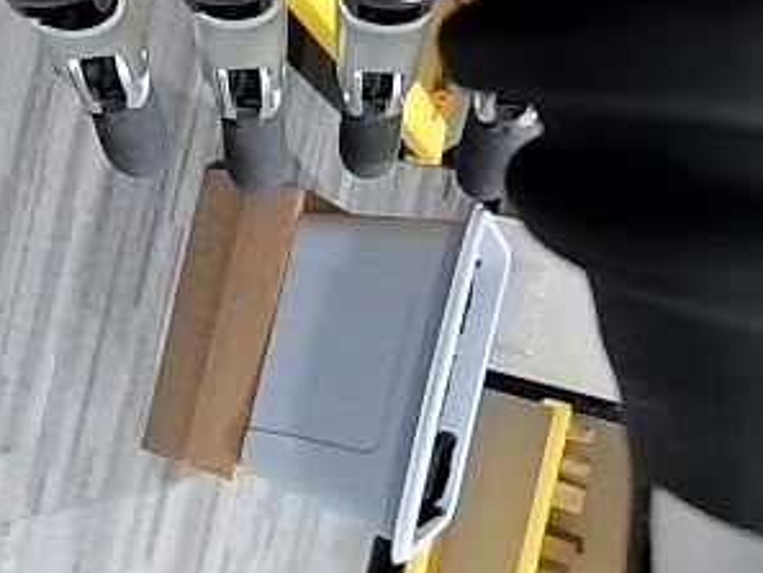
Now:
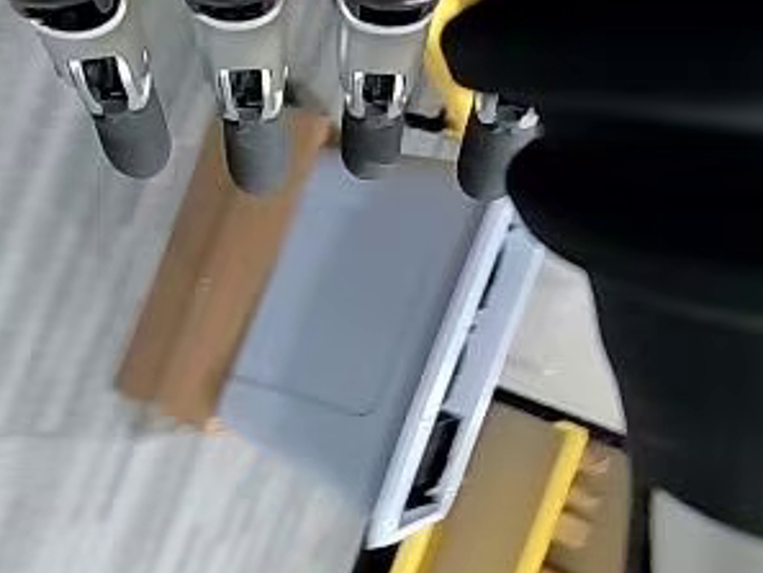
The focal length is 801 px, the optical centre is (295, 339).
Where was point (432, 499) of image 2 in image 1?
[440, 510]
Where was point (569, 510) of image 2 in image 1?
[564, 479]
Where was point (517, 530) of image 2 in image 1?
[520, 504]
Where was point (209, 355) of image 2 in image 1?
[226, 410]
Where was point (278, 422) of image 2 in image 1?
[295, 461]
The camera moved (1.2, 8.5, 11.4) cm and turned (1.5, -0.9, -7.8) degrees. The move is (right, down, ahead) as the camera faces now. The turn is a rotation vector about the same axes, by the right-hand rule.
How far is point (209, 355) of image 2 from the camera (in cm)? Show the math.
Match in image 1: (226, 410)
Lens distortion: small
With the camera's turn undone = (226, 410) rotated by (-1.5, 0.9, 7.8) degrees = (228, 422)
Shift in y = 422 - 355 = 67 px
Pixels from centre = 422 - 339 = 83 px
Depth = (focal length * move down - pixels from centre * move ahead) / shift = (801 * 8.5 - 83 * 11.4) / 67 = (6808.5 - 946.2) / 67 = 5862.3 / 67 = 87.5 cm
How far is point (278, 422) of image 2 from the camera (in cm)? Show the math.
Match in image 1: (295, 461)
Lens distortion: small
With the camera's turn undone = (295, 461) rotated by (-1.5, 0.9, 7.8) degrees = (290, 482)
Shift in y = 482 - 422 = 60 px
Pixels from centre = 482 - 339 = 143 px
Depth = (focal length * move down - pixels from centre * move ahead) / shift = (801 * 8.5 - 143 * 11.4) / 60 = (6808.5 - 1630.2) / 60 = 5178.3 / 60 = 86.3 cm
